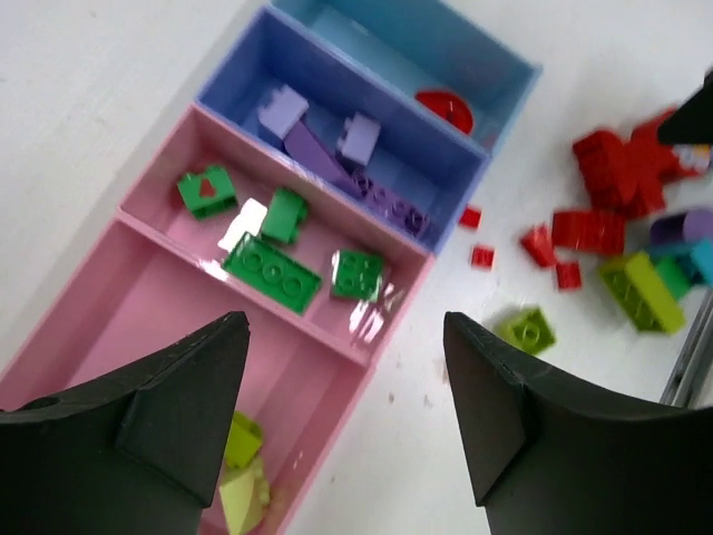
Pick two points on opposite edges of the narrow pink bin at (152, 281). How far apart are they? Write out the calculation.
Physical size: about 16.4 cm
Edges: (91, 252), (352, 407)
Size in the image = sqrt((352 - 91)^2 + (407 - 252)^2) = 304 px
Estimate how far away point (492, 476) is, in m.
0.095
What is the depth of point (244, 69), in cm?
27.6
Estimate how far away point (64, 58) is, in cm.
29.9
